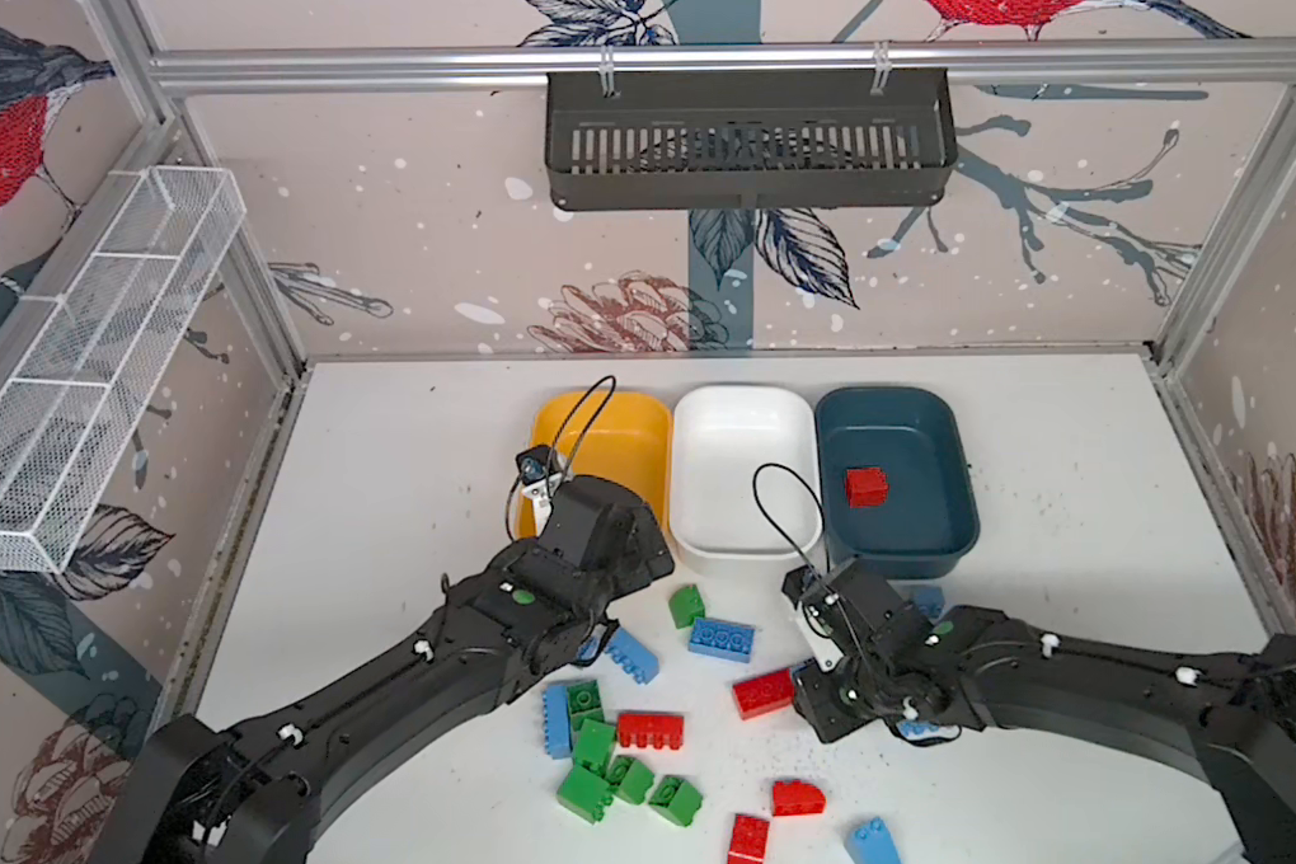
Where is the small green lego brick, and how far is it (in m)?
(686, 604), 0.973 m
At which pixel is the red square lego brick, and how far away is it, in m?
(868, 486), 1.063 m
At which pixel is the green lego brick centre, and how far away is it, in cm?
(594, 741), 87.7 cm
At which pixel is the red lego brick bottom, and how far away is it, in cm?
(746, 855), 82.2 cm
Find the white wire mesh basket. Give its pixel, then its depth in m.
(65, 428), 0.753 m
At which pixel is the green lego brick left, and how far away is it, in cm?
(587, 796), 84.9 cm
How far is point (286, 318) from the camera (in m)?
1.226
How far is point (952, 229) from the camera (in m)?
1.143
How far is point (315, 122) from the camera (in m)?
1.029
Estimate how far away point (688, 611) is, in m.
0.971
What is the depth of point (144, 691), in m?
0.967
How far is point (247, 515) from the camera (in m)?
1.135
